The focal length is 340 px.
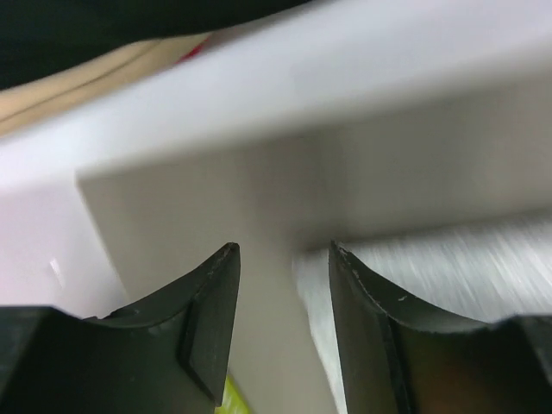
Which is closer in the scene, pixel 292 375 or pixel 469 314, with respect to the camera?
pixel 469 314

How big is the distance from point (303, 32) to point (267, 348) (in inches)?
7.09

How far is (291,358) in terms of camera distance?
8.21 inches

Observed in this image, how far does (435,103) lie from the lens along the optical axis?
0.132 meters

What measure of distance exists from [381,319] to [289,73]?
120 mm

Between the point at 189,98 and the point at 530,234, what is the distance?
0.171m

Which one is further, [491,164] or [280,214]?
[280,214]

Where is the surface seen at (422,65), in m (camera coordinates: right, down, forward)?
(0.055, -0.055, 0.130)

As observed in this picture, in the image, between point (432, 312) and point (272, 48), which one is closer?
point (432, 312)

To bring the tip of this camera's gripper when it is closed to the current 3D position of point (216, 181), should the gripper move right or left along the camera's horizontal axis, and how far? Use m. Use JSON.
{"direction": "left", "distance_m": 0.037}

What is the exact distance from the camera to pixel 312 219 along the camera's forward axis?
0.564 ft

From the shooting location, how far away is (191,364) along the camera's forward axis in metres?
0.076

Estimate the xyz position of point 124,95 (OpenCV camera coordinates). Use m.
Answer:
(-0.092, -0.066, 0.198)

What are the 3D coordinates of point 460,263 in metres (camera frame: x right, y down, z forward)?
(0.079, 0.025, 0.148)

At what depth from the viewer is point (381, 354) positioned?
2.66 inches

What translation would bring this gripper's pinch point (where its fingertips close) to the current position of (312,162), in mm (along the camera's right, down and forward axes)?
(15, -41, 13)

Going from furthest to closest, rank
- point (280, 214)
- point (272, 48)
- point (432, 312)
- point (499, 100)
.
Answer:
point (280, 214)
point (272, 48)
point (499, 100)
point (432, 312)

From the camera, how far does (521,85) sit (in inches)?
4.70

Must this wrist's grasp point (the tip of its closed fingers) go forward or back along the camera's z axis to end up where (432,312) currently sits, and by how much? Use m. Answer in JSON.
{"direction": "back", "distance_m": 0.076}

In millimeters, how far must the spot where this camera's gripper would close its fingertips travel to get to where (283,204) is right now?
34

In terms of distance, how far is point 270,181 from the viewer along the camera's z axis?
175mm

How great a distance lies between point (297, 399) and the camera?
8.59 inches

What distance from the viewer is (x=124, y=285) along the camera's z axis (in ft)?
0.841

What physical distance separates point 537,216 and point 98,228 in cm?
26.3

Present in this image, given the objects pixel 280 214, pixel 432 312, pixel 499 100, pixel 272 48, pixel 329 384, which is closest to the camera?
pixel 432 312

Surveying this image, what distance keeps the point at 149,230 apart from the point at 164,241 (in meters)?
0.013

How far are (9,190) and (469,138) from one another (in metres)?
0.314
